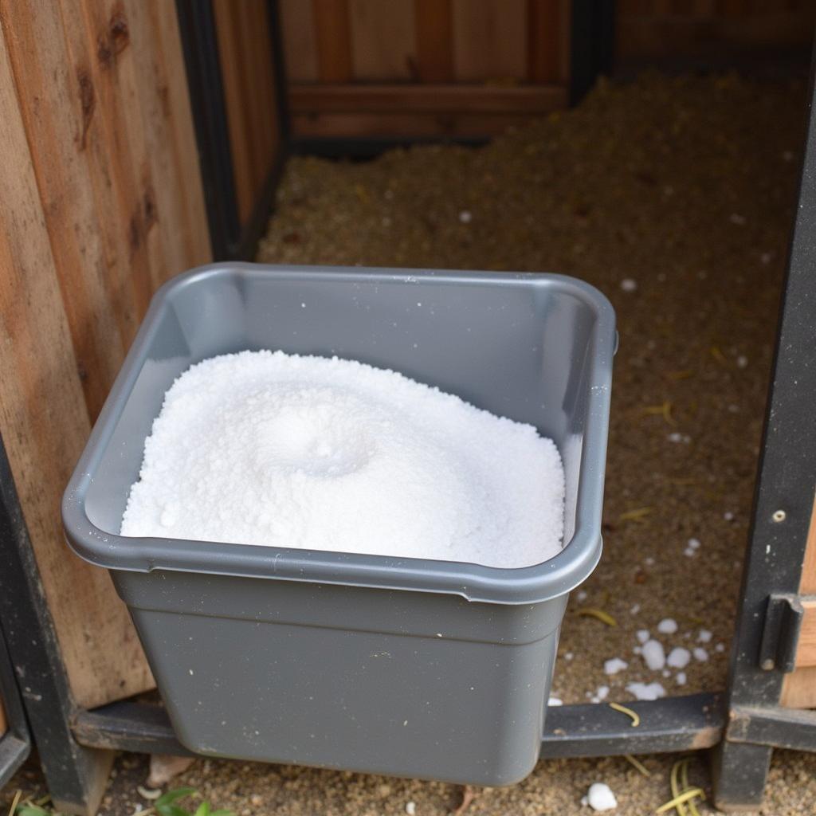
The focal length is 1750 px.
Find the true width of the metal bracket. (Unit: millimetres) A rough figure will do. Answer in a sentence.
Edge to edge, the metal bracket spans 27 mm.
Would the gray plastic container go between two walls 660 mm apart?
Yes.
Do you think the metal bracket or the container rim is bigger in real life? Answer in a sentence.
In reality, between the metal bracket and the container rim, the bigger object is the container rim.
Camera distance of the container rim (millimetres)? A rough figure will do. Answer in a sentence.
The depth at the container rim is 1101 mm.
